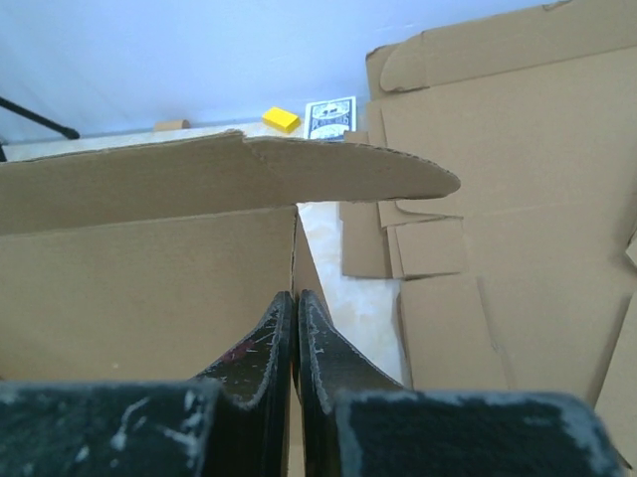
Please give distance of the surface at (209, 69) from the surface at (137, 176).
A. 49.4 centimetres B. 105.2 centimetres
A
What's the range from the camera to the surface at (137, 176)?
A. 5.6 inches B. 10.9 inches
A
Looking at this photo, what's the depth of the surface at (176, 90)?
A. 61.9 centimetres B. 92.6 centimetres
A
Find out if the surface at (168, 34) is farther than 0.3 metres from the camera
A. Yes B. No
A
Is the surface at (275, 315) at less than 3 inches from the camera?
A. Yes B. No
B
